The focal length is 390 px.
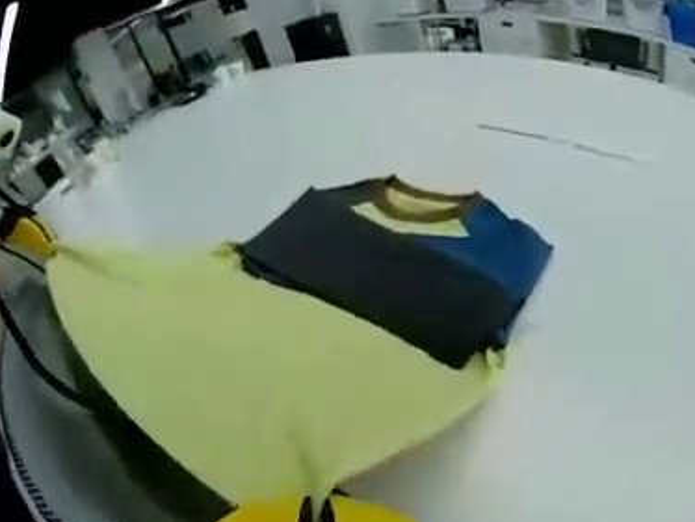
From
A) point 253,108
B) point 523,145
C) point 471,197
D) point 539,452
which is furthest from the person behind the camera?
point 253,108

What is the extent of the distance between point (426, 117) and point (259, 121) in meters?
0.450

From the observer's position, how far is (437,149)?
0.580 metres

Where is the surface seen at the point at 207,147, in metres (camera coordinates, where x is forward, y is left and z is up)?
(0.904, 0.337, 0.290)

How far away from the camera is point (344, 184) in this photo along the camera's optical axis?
0.556 meters

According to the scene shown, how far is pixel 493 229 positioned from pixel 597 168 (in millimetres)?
234

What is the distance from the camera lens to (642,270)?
0.313 m

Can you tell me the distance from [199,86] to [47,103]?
4.938 metres

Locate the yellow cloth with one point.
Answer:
(251, 370)

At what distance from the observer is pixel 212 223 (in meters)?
0.573

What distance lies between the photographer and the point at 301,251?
0.435 m

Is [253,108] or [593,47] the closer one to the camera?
[253,108]

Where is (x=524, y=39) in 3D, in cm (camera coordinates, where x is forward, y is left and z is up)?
(196.3, -108.6, 139.3)

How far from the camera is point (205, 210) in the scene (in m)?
0.617

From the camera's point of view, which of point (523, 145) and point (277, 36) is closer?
point (523, 145)

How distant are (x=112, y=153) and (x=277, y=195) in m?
1.088

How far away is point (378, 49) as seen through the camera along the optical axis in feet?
9.196

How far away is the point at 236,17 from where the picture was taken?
3142 mm
